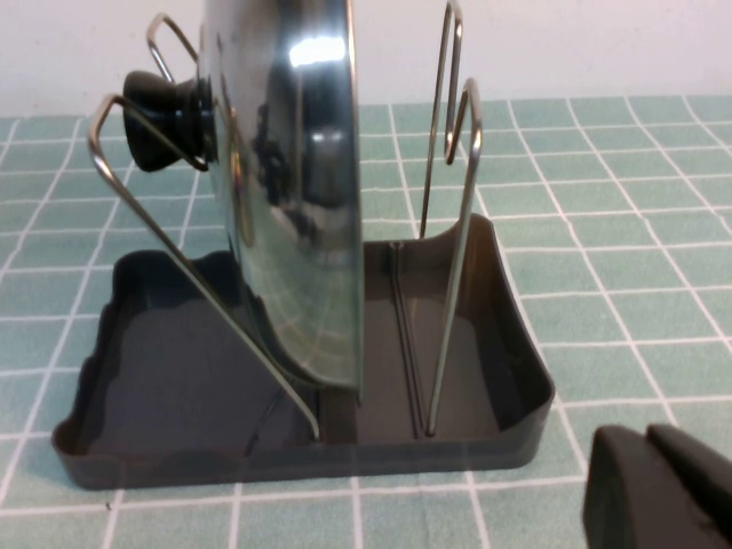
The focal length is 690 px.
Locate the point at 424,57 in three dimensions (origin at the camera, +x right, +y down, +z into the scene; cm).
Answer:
(5.2, -19.6, 59.0)

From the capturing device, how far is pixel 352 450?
29.9 cm

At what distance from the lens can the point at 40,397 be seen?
0.34m

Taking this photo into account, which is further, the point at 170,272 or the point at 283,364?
the point at 170,272

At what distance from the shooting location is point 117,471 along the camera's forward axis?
0.29 meters

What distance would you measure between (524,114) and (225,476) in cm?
42.3

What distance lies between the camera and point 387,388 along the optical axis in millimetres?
362

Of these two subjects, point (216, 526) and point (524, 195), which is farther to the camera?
point (524, 195)

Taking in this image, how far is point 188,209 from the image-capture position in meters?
0.48

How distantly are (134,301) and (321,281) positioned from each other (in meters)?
0.22

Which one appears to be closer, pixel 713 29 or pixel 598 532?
pixel 598 532

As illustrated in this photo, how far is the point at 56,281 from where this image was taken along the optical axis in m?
0.41

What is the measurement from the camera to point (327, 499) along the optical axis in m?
0.30

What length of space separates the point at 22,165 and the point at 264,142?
15.75 inches

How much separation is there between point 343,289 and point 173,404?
16.9 centimetres

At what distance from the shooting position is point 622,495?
0.317 ft

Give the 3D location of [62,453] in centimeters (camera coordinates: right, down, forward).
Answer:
(-12.4, 6.8, 28.9)
